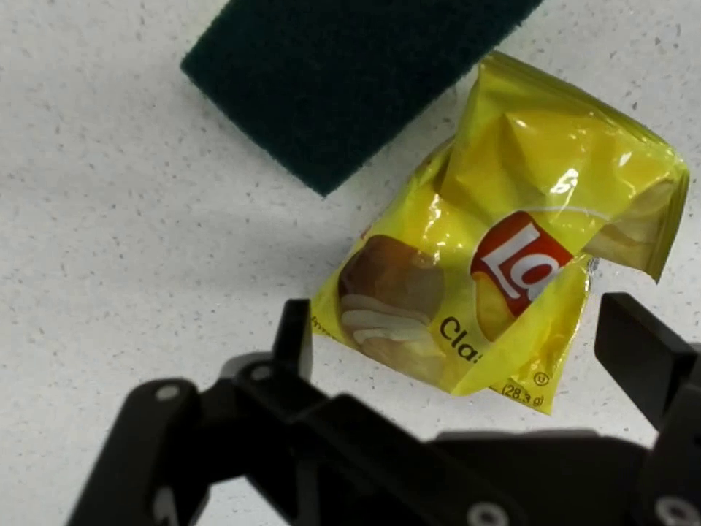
dist pixel <151, 81> to pixel <685, 232> (m):
0.225
pixel <50, 321> range from camera (m):
0.274
more distant of pixel <646, 101> / pixel <493, 466>:
pixel <646, 101>
pixel <204, 99> camera depth (m):
0.208
nearer the camera, pixel <685, 232> or pixel <54, 386>:
pixel <685, 232>
pixel <151, 81> distance from viewpoint (m):
0.205
dist pixel <50, 321> to pixel <54, 386> (m):
0.049
